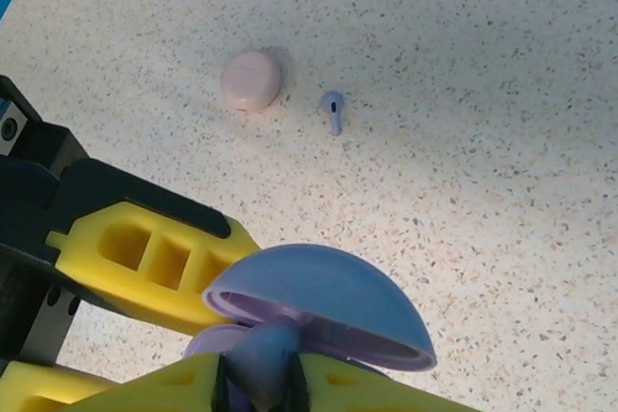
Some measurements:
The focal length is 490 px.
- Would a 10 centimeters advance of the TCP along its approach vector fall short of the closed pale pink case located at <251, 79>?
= yes
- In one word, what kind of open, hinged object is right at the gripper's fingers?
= Case
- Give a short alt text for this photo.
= Yellow gripper at an open lilac case
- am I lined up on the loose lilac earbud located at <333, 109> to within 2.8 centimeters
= no
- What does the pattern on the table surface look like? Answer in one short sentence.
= It is pale with small brown and grey speckles all over.
